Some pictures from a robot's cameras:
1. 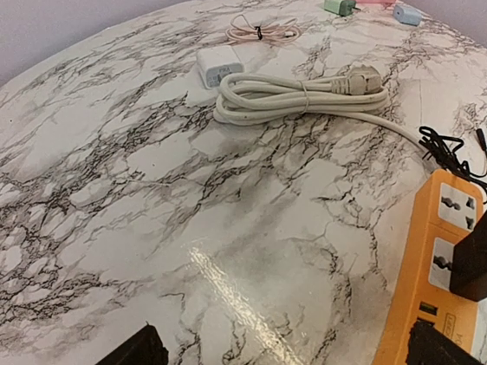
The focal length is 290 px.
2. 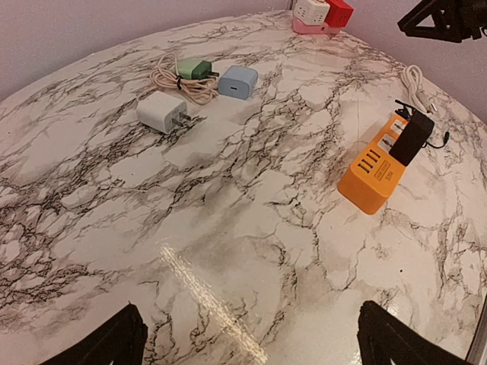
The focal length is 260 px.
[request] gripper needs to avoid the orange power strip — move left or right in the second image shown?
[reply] left
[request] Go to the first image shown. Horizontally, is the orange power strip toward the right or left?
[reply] right
